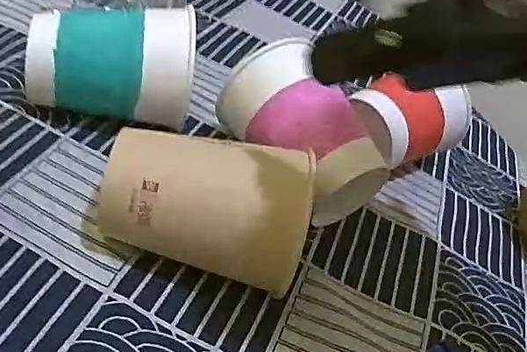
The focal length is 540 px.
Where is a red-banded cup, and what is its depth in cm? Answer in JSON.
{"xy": [416, 119], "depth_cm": 33.1}
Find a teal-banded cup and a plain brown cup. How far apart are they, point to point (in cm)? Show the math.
Teal-banded cup: at (109, 63), depth ≈ 27.7 cm
Plain brown cup: at (209, 217), depth ≈ 22.1 cm
Difference in the image plane ≈ 9.5 cm
Depth difference = 27.7 - 22.1 = 5.6 cm
Distance = sqrt(difference in the image plane^2 + depth difference^2) = sqrt(9.5^2 + 5.6^2) = 11.0 cm
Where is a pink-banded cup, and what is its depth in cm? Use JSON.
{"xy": [293, 116], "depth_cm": 28.4}
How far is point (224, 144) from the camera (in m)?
0.238
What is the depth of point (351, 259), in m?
0.296
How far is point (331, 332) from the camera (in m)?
0.252
